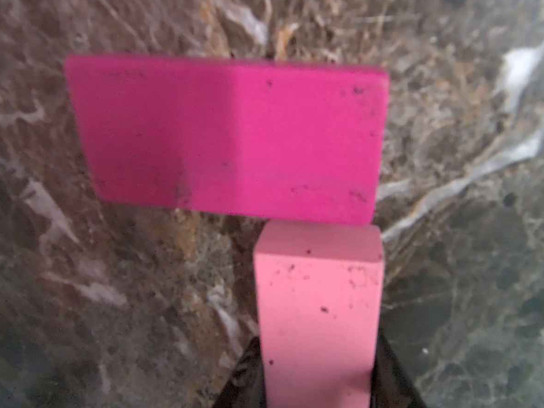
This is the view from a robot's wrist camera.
Is the magenta block seen at column 232, row 136 nearer than 10 cm to the camera or not? Return a boolean. true
Tell me the distance between the camera and the pale pink block seen at column 316, row 291. Measure in cm. Leave out the unit. 7.1
What is the distance between the surface at column 209, row 392 and the magenta block seen at column 232, row 136, measured point to point? Measure in cm. Leave out the unit. 9.9
